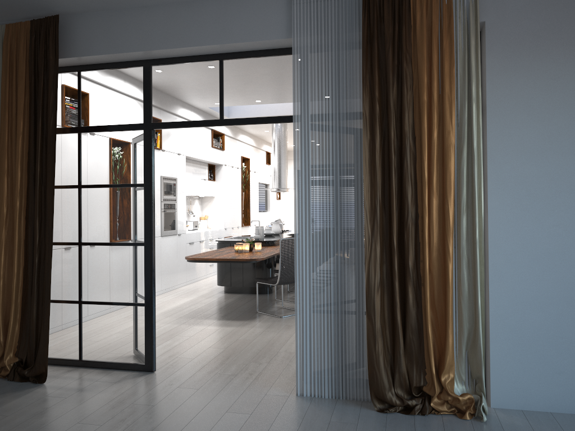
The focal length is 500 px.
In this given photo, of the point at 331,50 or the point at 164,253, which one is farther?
the point at 164,253

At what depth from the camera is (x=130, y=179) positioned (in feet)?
14.3

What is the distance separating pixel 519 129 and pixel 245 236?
628 centimetres

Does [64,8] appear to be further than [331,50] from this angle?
Yes

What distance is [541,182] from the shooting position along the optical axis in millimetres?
3402

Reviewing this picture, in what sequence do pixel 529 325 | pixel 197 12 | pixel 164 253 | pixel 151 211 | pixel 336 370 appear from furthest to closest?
pixel 164 253, pixel 151 211, pixel 197 12, pixel 336 370, pixel 529 325

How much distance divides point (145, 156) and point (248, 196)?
864 cm

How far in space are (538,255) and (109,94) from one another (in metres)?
3.69

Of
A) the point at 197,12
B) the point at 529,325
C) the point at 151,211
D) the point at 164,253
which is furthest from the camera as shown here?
the point at 164,253

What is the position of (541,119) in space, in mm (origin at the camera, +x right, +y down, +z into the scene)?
(1735, -570, 3406)

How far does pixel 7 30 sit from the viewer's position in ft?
14.3

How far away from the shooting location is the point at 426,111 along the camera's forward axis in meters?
3.47

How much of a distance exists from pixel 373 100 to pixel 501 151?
952mm

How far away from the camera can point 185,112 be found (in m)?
4.24

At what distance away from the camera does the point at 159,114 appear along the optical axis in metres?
4.30

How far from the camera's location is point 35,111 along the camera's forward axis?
167 inches

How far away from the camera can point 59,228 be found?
4.51m

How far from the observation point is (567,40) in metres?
3.37

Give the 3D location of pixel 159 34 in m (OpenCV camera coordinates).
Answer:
(-1.05, -1.37, 4.06)

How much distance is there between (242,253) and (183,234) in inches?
103

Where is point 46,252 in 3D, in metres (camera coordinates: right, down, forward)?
(-1.97, 0.41, 4.07)

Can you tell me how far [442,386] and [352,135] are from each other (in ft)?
6.11
